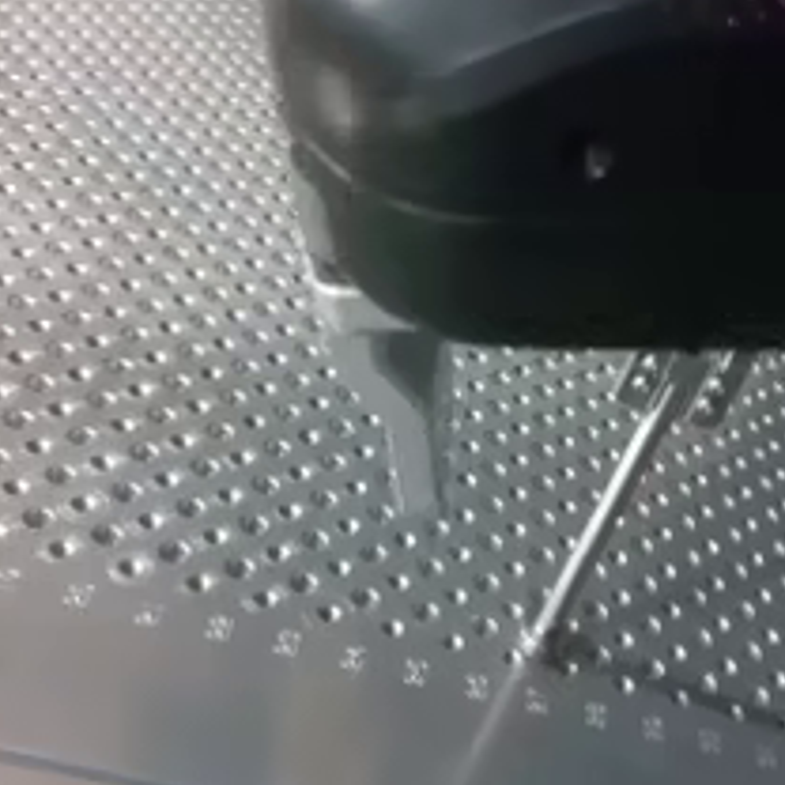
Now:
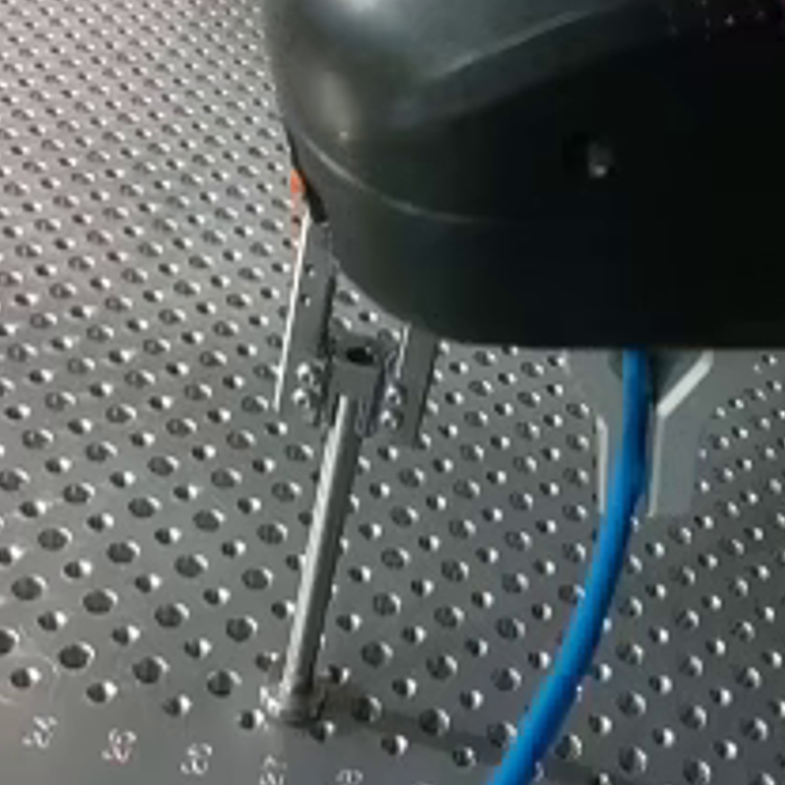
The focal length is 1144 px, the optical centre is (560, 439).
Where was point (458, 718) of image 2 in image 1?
[670, 668]
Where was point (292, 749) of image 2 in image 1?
[546, 682]
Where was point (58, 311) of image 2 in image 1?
[272, 298]
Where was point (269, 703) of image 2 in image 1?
[525, 643]
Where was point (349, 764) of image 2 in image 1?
[593, 697]
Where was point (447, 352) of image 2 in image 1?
[594, 355]
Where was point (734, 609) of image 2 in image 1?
out of view
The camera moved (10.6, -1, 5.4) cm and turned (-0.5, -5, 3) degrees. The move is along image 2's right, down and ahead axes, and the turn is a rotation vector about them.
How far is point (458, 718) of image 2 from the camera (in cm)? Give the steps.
Match in image 1: (670, 668)
Lens distortion: small
With the camera's turn undone = (670, 668) rotated by (0.5, 5, -3) degrees = (783, 652)
Shift in x = 783 - 458 = 325 px
Pixels from centre = 783 - 560 = 223 px
Depth = (focal length * move right - pixels from centre * move ahead) / shift = (1144 * 10.6 - 223 * 5.4) / 325 = (12126.4 - 1204.2) / 325 = 10922.2 / 325 = 33.6 cm
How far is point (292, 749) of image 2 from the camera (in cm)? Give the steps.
Match in image 1: (546, 682)
Lens distortion: small
With the camera's turn undone = (546, 682) rotated by (0.5, 5, -3) degrees = (658, 670)
Shift in x = 658 - 292 = 366 px
Pixels from centre = 658 - 560 = 98 px
Depth = (focal length * move right - pixels from centre * move ahead) / shift = (1144 * 10.6 - 98 * 5.4) / 366 = (12126.4 - 529.2) / 366 = 11597.2 / 366 = 31.7 cm
